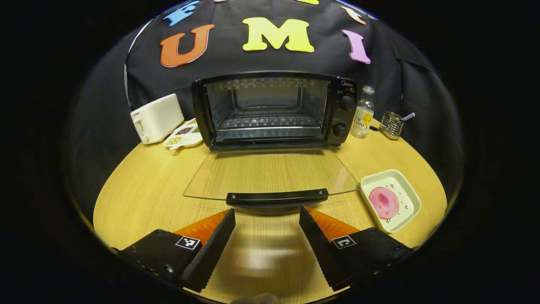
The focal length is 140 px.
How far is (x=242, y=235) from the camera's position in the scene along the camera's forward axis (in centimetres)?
14.5

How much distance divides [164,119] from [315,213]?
519 mm

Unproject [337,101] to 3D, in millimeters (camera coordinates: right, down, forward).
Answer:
(132, -116, 217)

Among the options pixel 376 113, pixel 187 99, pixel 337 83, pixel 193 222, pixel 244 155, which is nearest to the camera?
pixel 193 222

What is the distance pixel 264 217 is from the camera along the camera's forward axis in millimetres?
171

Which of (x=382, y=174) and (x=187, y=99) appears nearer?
(x=382, y=174)

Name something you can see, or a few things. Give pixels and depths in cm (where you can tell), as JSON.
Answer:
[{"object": "electric oven", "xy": [270, 109], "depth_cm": 41.3}, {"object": "shallow white dish", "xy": [406, 186]}, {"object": "white toaster", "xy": [156, 117], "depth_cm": 30.5}, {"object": "wooden table", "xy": [139, 190]}, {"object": "food", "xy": [383, 202]}, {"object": "small wire holder", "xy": [391, 125]}]

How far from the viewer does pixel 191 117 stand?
0.533 meters

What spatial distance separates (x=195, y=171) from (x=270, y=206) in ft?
0.595

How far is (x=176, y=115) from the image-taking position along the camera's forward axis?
42.7 cm

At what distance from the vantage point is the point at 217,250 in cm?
7.7

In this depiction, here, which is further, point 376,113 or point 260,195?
point 376,113

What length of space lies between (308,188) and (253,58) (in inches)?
22.82

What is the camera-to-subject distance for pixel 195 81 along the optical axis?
0.188 metres

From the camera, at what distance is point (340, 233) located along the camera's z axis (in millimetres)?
79

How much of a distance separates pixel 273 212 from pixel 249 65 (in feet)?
1.926

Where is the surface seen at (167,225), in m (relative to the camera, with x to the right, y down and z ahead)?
(-0.163, 0.129, 0.141)

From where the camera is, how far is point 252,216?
0.562ft
